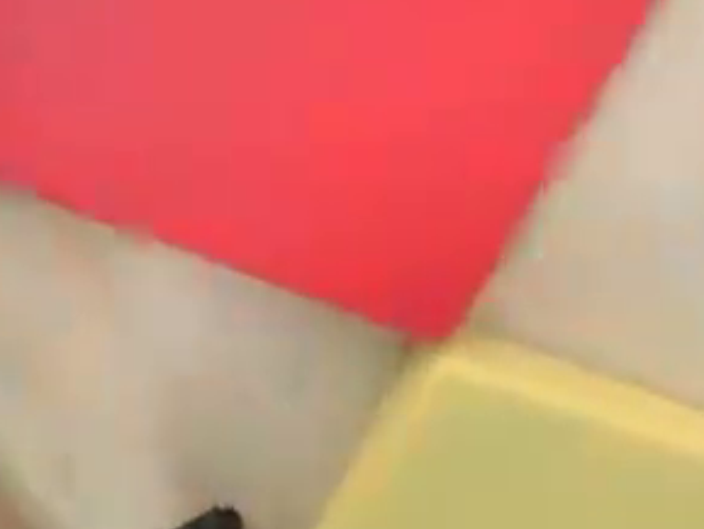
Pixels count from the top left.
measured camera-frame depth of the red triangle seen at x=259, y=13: 9.5cm.
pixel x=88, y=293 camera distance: 11.1cm.
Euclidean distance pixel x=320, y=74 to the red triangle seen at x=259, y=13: 0.7cm.
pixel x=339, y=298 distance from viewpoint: 10.7cm.
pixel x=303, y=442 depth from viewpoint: 12.1cm.
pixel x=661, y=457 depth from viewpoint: 11.6cm.
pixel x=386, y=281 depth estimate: 10.6cm.
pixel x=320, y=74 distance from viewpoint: 9.7cm.
